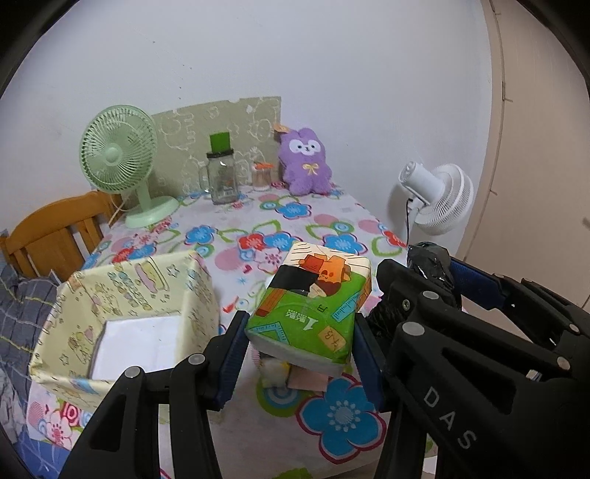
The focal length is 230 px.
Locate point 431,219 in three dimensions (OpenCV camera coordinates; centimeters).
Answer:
(46.6, -13.1, 68.1)

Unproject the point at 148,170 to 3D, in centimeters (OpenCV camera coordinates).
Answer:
(-34.8, -20.4, 42.1)

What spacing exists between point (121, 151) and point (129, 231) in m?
0.218

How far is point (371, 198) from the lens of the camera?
84.7 cm

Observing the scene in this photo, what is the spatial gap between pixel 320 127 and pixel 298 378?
0.704m

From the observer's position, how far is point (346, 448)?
14.7 cm

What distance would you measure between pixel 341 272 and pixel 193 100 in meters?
0.679

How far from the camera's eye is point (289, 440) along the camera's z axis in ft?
0.513

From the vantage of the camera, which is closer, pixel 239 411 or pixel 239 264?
pixel 239 411

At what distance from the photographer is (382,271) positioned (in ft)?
0.424

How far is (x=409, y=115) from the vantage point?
0.666 m

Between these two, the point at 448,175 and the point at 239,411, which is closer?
the point at 239,411

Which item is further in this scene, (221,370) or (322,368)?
(322,368)

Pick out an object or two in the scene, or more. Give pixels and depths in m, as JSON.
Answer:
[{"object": "tissue pack", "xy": [312, 308], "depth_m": 0.116}, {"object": "yellow box", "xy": [122, 313], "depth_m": 0.235}, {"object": "bench", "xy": [295, 221], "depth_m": 0.482}]

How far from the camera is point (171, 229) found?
470 mm

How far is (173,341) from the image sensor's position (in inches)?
9.06

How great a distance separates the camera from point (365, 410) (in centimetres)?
17.7

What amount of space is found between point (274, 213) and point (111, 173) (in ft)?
1.338
